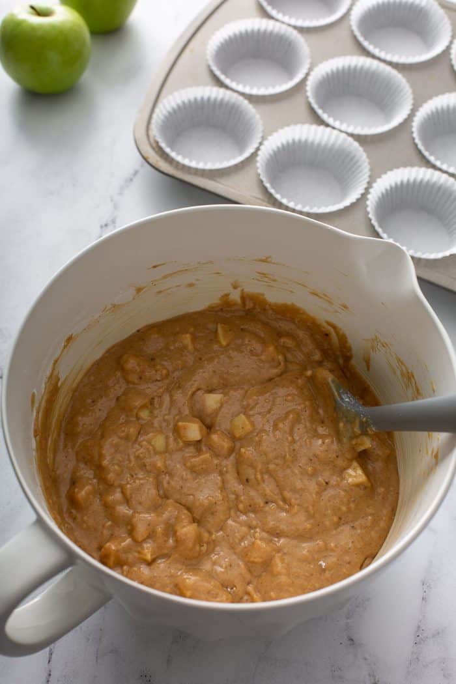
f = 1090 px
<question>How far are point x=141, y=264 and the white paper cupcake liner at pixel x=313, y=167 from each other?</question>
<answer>0.197 meters</answer>
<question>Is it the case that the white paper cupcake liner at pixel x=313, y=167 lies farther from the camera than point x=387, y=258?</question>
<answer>yes</answer>
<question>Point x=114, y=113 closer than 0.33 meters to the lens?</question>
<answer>no</answer>
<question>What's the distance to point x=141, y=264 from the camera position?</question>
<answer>0.530 meters</answer>
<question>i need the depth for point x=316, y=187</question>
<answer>0.679 meters</answer>
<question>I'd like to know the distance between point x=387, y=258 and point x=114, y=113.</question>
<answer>0.266 meters</answer>
